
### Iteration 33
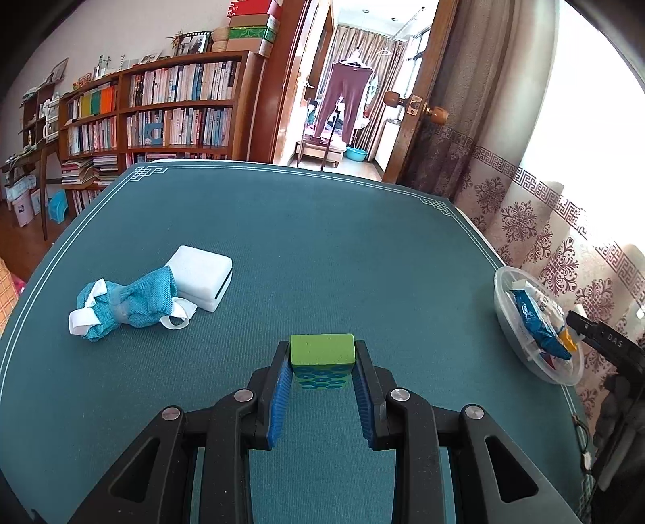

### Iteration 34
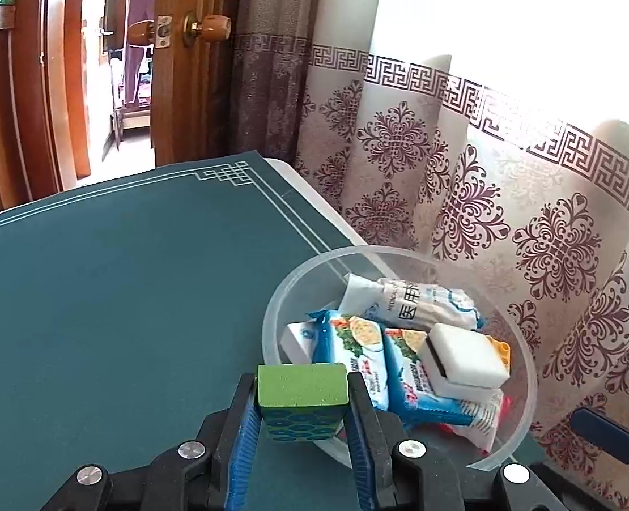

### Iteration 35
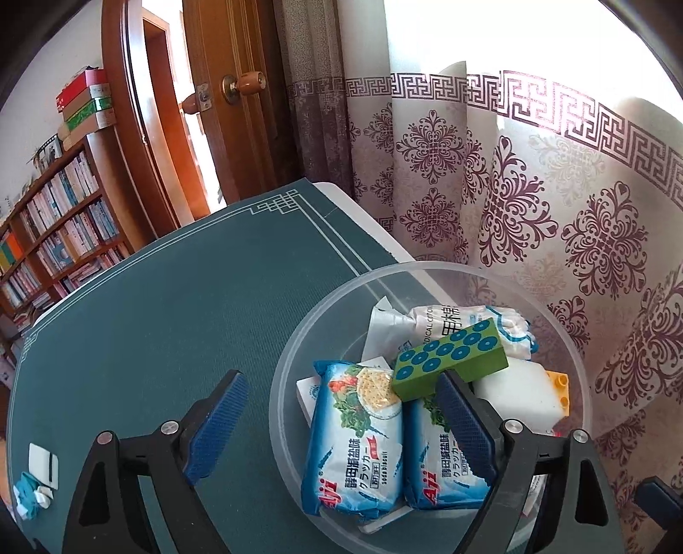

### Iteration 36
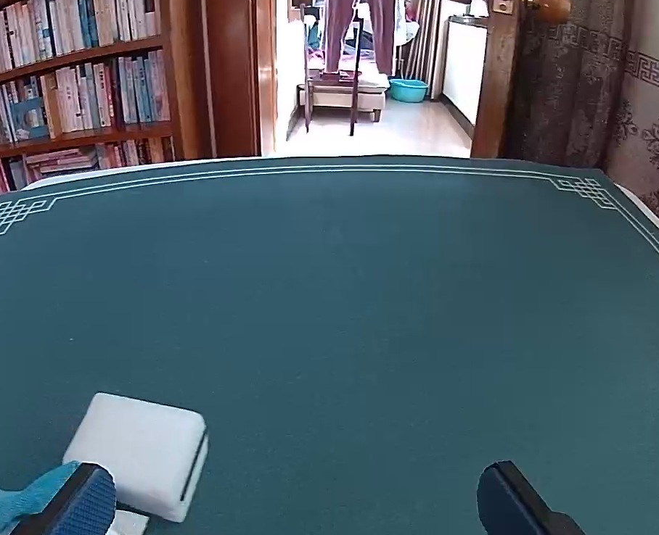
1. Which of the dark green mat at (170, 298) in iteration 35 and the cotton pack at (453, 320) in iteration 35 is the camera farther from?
Between the dark green mat at (170, 298) in iteration 35 and the cotton pack at (453, 320) in iteration 35, the more distant from the lens is the dark green mat.
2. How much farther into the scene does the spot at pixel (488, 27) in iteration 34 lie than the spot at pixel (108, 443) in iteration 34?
Subtracting the depth of the spot at pixel (108, 443) in iteration 34 from that of the spot at pixel (488, 27) in iteration 34 gives 14.8cm.
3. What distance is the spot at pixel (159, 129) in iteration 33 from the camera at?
Seen from the camera, the spot at pixel (159, 129) in iteration 33 lies at a depth of 94.3cm.
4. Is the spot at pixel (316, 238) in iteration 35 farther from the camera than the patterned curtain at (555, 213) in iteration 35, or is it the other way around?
Depth comparison of the spot at pixel (316, 238) in iteration 35 and the patterned curtain at (555, 213) in iteration 35: the farther is the spot at pixel (316, 238) in iteration 35.
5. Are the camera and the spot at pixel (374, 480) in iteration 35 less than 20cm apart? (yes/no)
Yes
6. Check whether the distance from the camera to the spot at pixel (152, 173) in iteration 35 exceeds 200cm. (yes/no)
No
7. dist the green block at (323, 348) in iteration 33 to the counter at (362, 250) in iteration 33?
The vector from the green block at (323, 348) in iteration 33 to the counter at (362, 250) in iteration 33 has a length of 22.8cm.
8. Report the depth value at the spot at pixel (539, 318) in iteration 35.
The distance from the camera to the spot at pixel (539, 318) in iteration 35 comes out to 17.3cm.
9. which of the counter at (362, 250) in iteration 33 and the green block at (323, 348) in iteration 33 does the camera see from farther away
Of the counter at (362, 250) in iteration 33 and the green block at (323, 348) in iteration 33, the camera is farther from the counter.
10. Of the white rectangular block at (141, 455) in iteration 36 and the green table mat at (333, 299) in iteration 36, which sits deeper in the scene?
Comparing how far the white rectangular block at (141, 455) in iteration 36 and the green table mat at (333, 299) in iteration 36 are from the camera, the farther is the green table mat.
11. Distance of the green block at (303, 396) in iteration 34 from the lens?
The depth of the green block at (303, 396) in iteration 34 is 10.1cm.
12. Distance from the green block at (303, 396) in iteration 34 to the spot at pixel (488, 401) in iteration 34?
Measured point to point, the spot at pixel (488, 401) in iteration 34 and the green block at (303, 396) in iteration 34 are 18.2cm apart.
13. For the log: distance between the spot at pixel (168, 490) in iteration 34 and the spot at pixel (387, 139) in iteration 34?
The distance separating the spot at pixel (168, 490) in iteration 34 and the spot at pixel (387, 139) in iteration 34 is roughly 59.6cm.
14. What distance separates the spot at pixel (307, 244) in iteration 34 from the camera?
The spot at pixel (307, 244) in iteration 34 is at a depth of 38.2cm.
